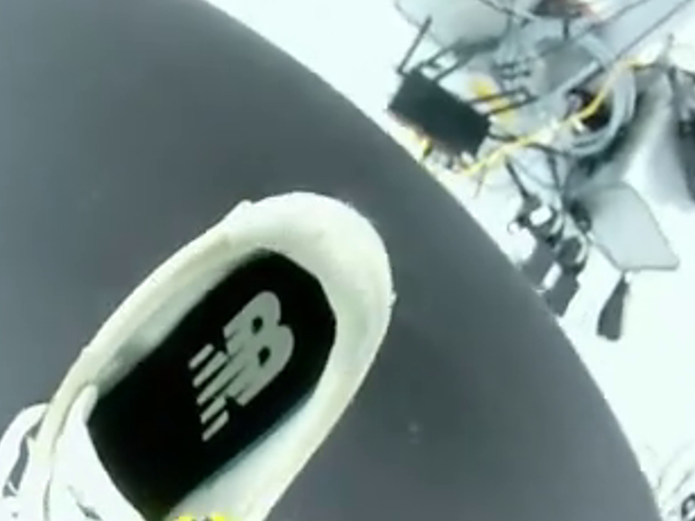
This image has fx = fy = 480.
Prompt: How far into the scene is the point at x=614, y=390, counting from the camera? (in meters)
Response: approx. 1.11 meters

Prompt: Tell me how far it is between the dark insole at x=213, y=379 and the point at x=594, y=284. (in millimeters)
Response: approx. 1023 millimeters

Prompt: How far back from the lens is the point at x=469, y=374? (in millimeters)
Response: approx. 241 millimeters

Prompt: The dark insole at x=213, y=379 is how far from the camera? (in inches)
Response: approx. 7 inches

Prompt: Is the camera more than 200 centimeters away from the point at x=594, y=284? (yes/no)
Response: no

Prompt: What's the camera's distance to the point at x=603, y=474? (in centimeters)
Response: approx. 26 centimeters

